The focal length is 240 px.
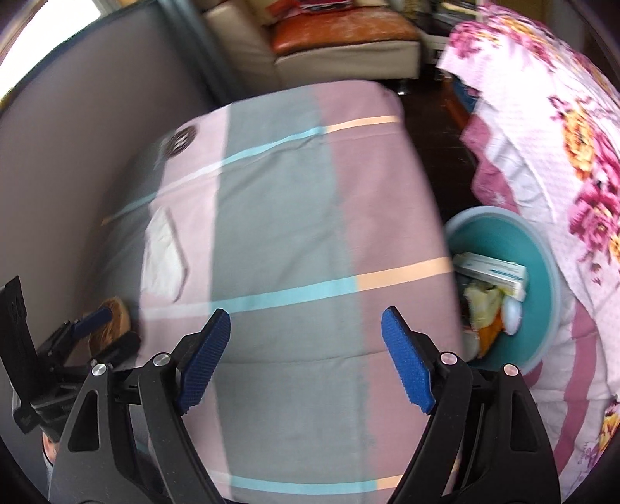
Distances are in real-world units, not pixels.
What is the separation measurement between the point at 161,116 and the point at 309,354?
898mm

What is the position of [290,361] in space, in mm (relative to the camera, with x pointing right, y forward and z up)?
(-14, 203, -102)

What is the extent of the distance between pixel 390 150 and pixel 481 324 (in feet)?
0.844

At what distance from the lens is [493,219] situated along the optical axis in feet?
0.857

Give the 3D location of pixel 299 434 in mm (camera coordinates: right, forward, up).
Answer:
(-7, 175, -173)

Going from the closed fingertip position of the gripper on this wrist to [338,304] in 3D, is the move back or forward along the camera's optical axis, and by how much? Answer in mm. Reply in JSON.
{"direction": "forward", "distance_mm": 83}

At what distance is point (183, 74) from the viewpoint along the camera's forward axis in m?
0.727

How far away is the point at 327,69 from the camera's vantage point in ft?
2.650

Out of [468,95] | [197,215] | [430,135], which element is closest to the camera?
[197,215]

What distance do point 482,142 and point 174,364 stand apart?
2.326 ft

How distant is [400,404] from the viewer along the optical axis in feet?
0.543

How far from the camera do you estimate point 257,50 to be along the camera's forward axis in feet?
2.332

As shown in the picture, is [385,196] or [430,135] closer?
[385,196]

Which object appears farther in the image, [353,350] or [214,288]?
[214,288]

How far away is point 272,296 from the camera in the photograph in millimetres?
230

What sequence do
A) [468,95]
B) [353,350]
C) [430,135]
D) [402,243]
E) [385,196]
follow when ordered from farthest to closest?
[430,135]
[468,95]
[385,196]
[402,243]
[353,350]

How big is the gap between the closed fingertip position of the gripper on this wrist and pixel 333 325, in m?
0.086

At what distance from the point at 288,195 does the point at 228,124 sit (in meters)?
0.208

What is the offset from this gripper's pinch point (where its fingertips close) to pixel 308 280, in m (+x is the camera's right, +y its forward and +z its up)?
(0.001, 0.097, 0.008)

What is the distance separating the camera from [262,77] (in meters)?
0.841

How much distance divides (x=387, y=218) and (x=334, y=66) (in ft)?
3.092

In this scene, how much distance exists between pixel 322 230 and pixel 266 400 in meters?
0.179

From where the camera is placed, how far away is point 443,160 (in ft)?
2.616

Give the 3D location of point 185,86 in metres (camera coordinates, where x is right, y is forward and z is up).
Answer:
(-0.529, 0.760, 0.716)

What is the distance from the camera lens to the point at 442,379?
0.209 ft

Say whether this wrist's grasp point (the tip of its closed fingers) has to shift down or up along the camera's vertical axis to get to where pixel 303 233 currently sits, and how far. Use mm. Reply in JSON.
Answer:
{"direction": "up", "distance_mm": 53}

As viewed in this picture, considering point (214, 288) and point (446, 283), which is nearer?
point (446, 283)
